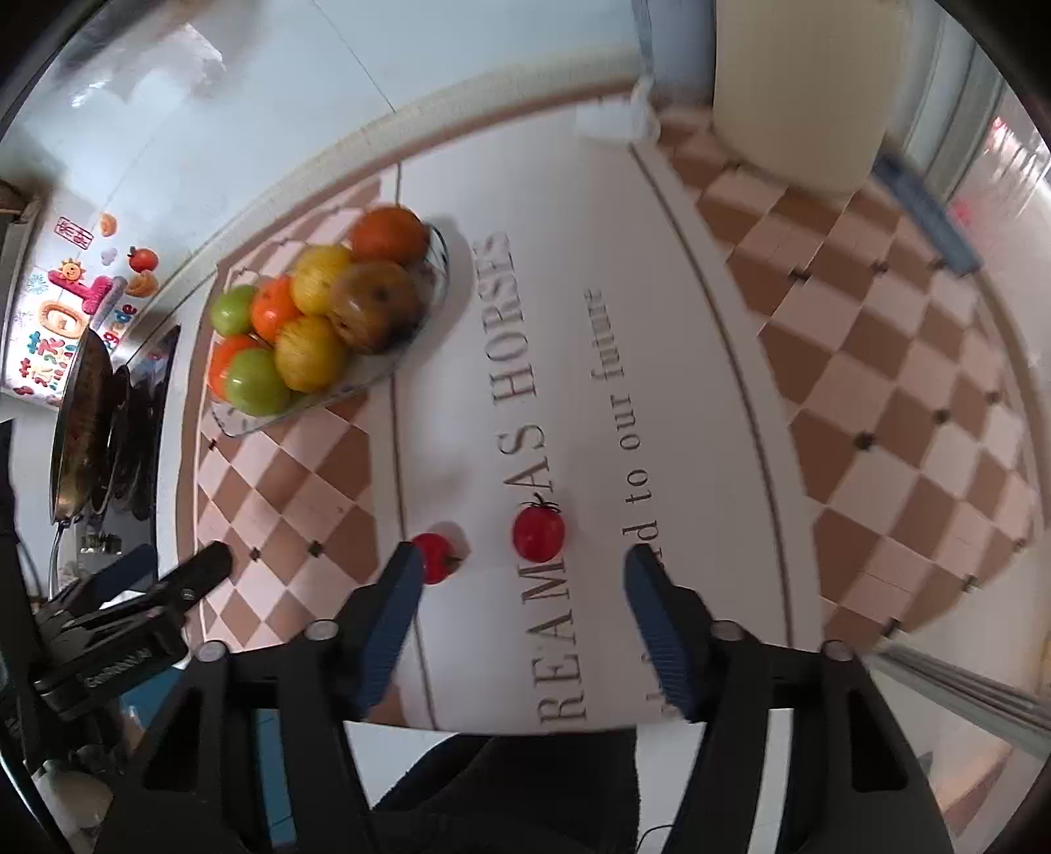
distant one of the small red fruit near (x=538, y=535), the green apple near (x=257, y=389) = The green apple
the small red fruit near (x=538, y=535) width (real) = 1.1 inches
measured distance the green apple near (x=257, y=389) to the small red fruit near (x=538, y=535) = 9.0 inches
